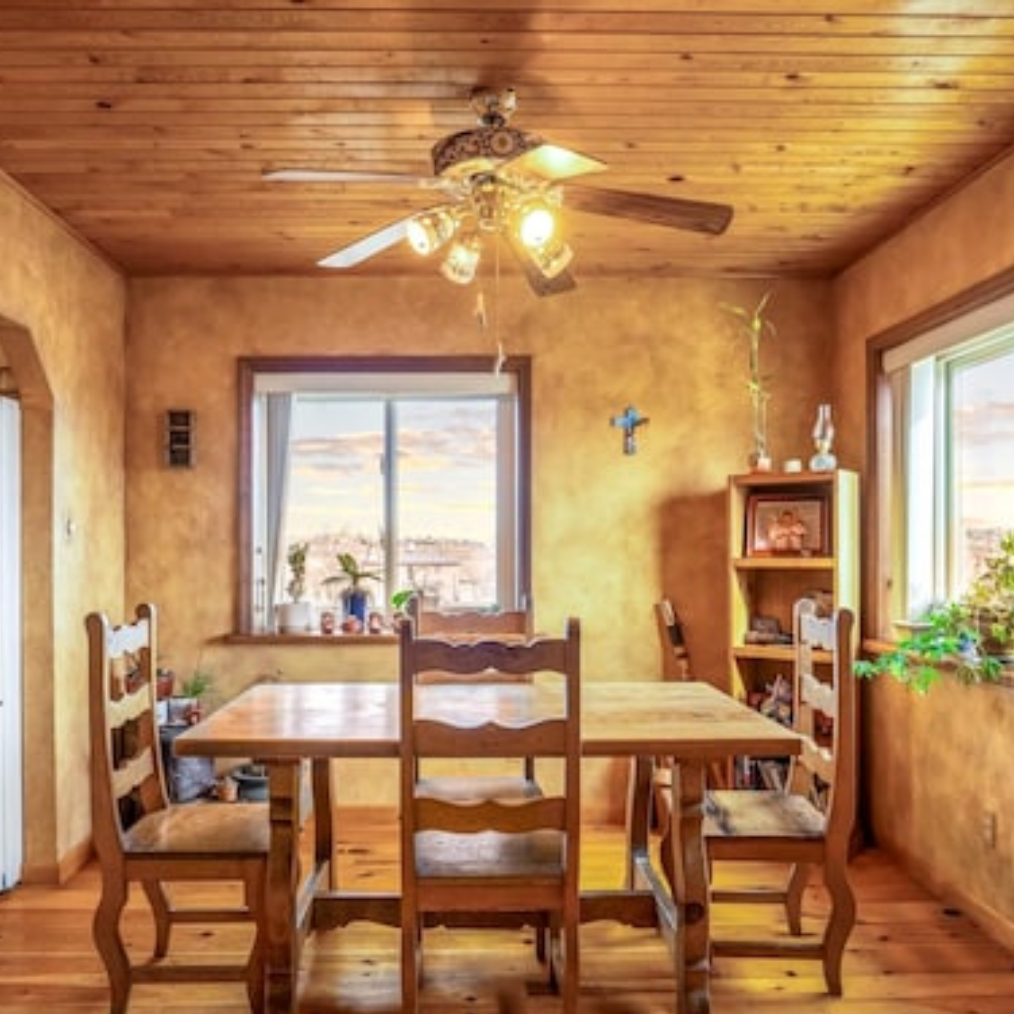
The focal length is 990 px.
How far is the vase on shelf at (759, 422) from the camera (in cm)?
435.5
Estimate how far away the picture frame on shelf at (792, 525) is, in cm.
412.5
